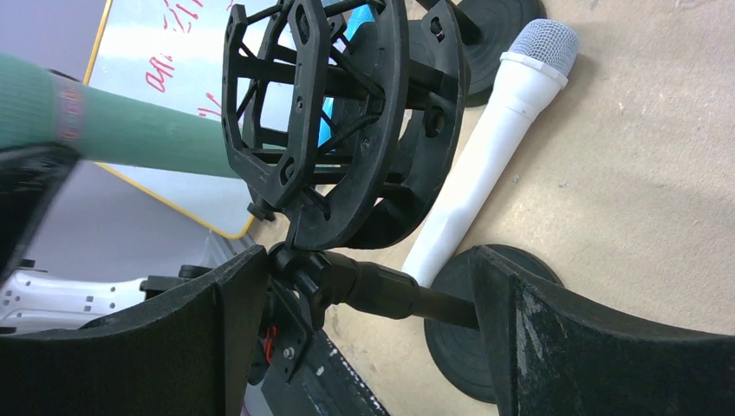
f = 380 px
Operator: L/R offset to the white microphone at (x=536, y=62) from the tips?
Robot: I'd say 108 mm to the right.
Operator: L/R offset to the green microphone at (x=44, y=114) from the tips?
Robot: I'd say 130 mm to the left.
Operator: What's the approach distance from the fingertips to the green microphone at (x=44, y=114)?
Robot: I'd say 42 mm.
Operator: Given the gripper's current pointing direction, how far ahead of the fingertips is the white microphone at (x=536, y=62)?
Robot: 150 mm in the pointing direction.
